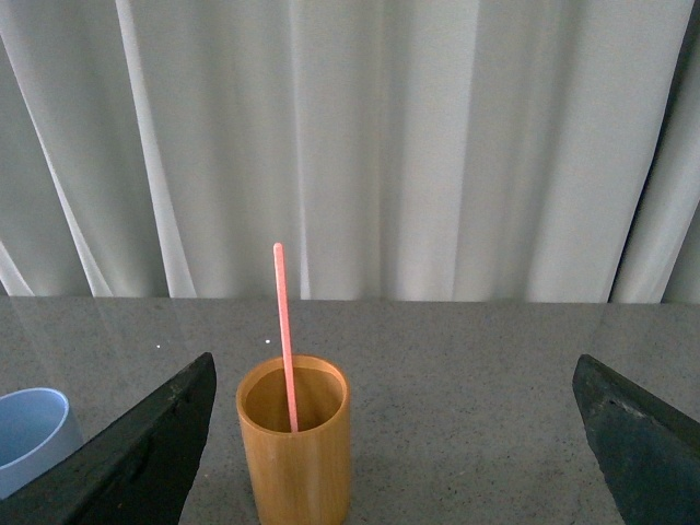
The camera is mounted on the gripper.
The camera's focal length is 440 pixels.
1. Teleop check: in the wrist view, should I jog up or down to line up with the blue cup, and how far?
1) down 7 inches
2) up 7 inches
1
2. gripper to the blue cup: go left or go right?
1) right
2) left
2
